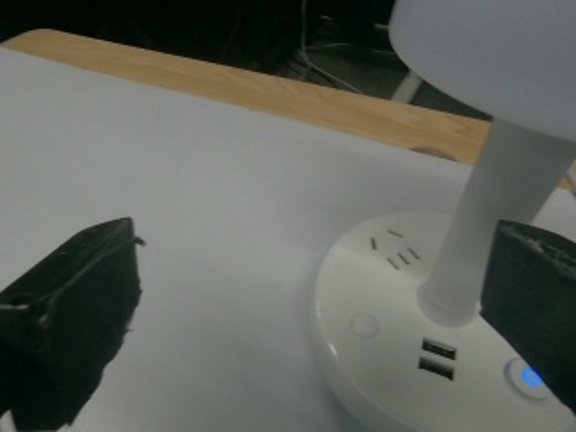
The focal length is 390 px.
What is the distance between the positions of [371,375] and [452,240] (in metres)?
0.061

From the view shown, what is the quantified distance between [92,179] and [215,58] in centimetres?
141.9

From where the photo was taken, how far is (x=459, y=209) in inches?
5.44

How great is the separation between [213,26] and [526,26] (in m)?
1.618

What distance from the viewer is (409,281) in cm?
18.3

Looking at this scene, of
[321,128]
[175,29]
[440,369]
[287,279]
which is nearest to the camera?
[440,369]

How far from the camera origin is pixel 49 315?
0.188 ft

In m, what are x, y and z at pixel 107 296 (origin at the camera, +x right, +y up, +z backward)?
(-0.035, -0.015, -0.073)

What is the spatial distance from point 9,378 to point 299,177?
0.232 metres

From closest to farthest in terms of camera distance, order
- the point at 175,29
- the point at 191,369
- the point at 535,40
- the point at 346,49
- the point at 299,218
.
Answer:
the point at 535,40 < the point at 191,369 < the point at 299,218 < the point at 175,29 < the point at 346,49

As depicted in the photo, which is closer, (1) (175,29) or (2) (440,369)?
(2) (440,369)

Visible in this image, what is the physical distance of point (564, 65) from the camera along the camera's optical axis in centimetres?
6.5

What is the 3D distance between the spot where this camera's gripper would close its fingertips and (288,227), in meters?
0.134

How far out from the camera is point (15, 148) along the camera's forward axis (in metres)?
0.301

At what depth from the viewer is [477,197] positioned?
12.7 centimetres

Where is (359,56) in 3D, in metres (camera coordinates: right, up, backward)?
(0.328, 0.742, -1.833)

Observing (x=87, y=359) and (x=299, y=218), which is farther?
(x=299, y=218)

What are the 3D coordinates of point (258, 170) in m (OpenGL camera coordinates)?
(-0.022, 0.033, -0.284)

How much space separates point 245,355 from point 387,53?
76.00 inches

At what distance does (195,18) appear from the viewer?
1452 mm

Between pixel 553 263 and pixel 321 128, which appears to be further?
pixel 321 128

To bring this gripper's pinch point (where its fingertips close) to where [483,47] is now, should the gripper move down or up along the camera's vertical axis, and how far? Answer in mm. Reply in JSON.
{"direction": "up", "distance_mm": 36}

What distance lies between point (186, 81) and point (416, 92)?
1.317 metres

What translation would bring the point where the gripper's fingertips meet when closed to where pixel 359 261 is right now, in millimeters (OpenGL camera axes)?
(31, -16, -79)

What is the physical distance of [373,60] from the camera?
1805mm

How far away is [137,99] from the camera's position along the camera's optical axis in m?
0.350

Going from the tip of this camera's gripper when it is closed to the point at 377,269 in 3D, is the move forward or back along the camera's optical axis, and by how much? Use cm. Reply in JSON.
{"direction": "forward", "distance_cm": 7.5}
